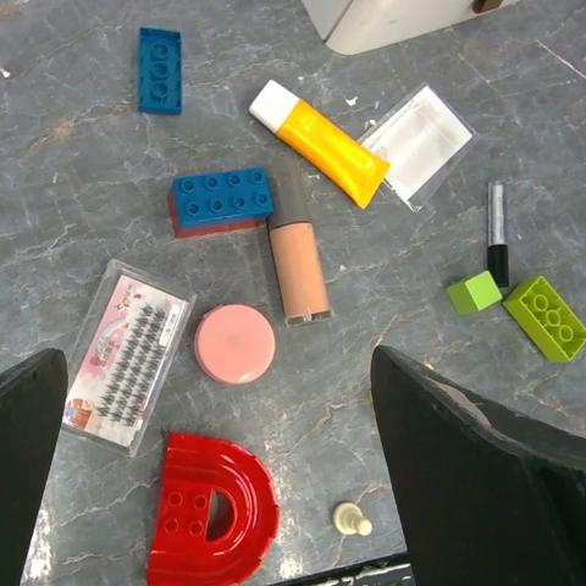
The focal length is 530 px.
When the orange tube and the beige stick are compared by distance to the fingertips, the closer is the beige stick.
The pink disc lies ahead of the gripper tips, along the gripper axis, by 12 cm.
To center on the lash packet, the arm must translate left.
